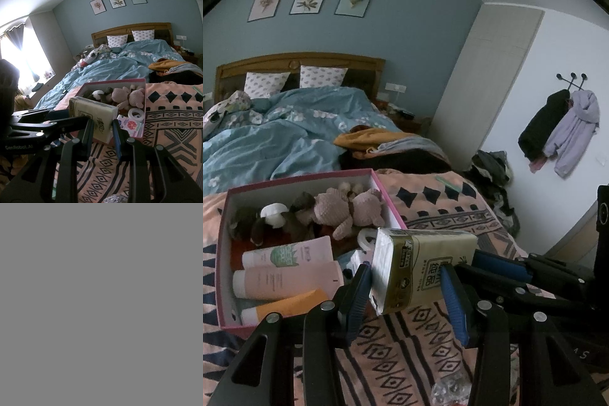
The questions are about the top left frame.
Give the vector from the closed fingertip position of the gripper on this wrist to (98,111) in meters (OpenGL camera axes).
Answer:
(-0.006, 0.019, 0.010)

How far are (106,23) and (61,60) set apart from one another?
153.9cm

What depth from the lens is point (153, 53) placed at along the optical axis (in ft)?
3.51

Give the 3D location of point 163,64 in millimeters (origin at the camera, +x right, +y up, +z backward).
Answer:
(530, 310, -654)

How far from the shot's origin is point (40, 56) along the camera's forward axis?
1882mm

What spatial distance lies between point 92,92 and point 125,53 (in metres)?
0.86

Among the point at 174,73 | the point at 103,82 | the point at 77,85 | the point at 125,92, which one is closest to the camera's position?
the point at 125,92

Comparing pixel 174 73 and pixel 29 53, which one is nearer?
pixel 174 73

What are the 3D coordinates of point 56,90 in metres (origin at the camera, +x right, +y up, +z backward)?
(-0.530, 0.131, -1.050)

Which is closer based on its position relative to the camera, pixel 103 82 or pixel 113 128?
pixel 113 128

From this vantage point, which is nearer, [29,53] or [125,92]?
[125,92]

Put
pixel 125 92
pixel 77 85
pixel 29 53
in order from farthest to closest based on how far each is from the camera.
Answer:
pixel 29 53
pixel 77 85
pixel 125 92

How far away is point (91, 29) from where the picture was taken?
6.112 feet

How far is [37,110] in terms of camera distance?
0.15 m

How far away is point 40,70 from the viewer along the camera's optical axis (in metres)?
2.05

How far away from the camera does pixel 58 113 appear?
0.503ft

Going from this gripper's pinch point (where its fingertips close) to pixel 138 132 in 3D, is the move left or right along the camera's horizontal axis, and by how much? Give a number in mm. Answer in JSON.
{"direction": "right", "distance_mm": 103}

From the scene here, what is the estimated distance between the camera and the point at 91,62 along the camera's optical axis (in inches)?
49.50

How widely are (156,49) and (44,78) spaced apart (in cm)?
255.7

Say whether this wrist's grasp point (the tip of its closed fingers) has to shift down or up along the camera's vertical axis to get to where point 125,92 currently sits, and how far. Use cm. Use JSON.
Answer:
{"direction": "up", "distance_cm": 6.3}

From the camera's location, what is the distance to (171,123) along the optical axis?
10.75 inches

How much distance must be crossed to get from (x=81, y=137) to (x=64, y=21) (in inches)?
121.59

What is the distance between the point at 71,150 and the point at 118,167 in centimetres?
23.8

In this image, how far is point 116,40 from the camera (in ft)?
5.23

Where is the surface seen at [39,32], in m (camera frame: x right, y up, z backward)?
(-1.588, 1.733, -1.594)

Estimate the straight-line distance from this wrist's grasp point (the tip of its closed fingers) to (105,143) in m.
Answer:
0.21

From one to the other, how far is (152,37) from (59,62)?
233.1 centimetres
